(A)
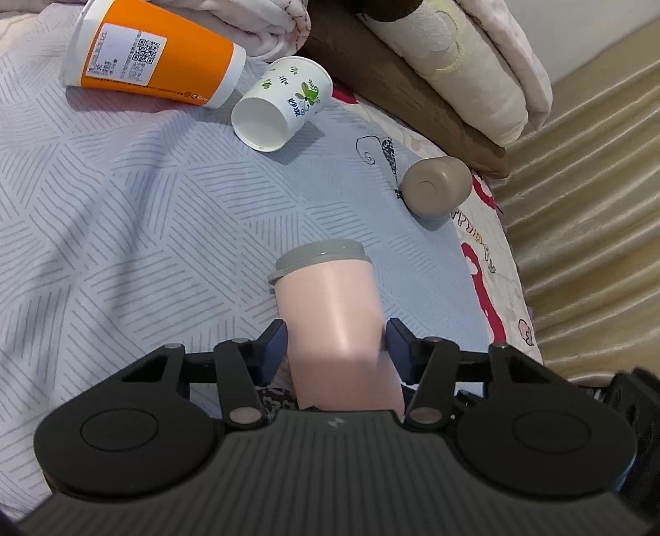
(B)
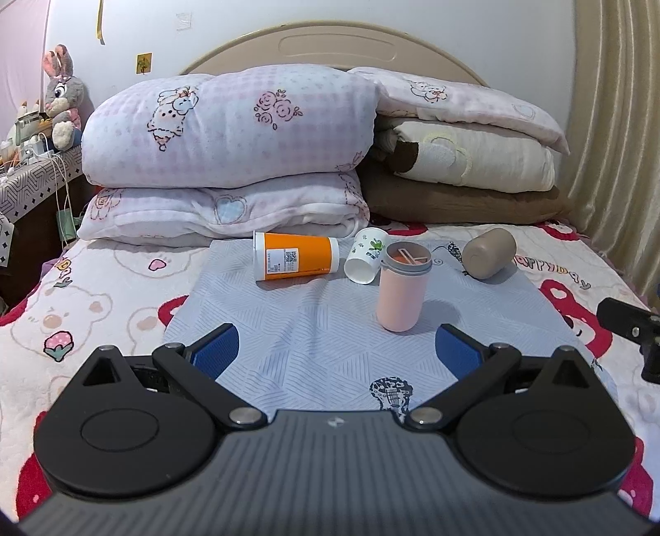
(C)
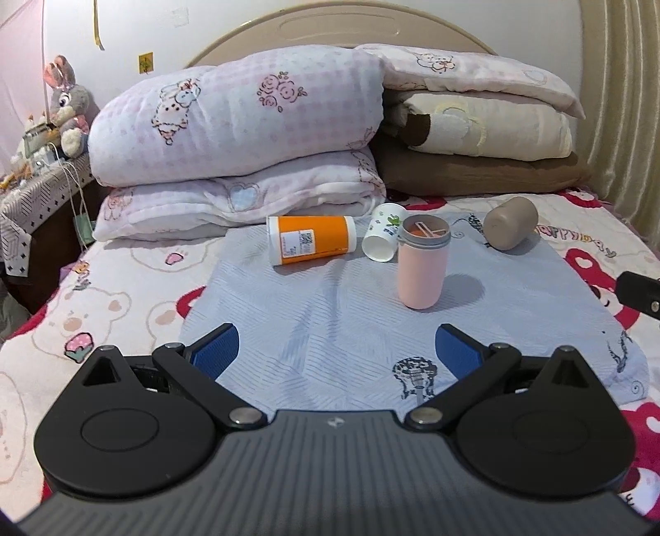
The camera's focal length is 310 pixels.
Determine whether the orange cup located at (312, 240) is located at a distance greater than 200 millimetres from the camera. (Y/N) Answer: Y.
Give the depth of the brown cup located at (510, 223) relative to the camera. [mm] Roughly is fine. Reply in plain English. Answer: Roughly 457 millimetres from the viewpoint.
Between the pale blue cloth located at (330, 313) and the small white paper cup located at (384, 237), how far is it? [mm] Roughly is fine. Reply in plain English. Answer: I'd say 148 millimetres.
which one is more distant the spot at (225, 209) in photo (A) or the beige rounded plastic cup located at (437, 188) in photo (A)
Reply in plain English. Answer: The beige rounded plastic cup located at (437, 188) in photo (A), I'd say.
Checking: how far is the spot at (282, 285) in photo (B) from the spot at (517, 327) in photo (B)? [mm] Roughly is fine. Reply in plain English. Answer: roughly 392 millimetres
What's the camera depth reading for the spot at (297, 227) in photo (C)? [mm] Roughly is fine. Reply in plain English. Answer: I'd say 470 millimetres.
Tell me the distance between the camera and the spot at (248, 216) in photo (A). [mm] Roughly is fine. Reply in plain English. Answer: 220 millimetres from the camera.
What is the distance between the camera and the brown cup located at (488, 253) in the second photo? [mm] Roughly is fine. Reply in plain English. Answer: I'd say 495 millimetres.
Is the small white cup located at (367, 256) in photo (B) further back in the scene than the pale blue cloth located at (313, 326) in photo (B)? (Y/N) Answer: Y.
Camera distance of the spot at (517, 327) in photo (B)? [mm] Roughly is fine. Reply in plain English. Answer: Around 419 millimetres.
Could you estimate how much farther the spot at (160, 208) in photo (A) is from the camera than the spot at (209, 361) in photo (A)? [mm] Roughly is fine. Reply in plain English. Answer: Around 81 millimetres deeper.
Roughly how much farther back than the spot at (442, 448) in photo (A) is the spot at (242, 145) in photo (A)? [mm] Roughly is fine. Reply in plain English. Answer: Depth difference is 195 millimetres.
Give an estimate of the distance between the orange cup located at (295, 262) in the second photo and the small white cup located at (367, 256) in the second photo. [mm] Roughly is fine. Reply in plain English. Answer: It's about 116 millimetres.
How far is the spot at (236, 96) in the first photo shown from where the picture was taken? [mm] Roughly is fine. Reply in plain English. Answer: Looks like 263 millimetres.
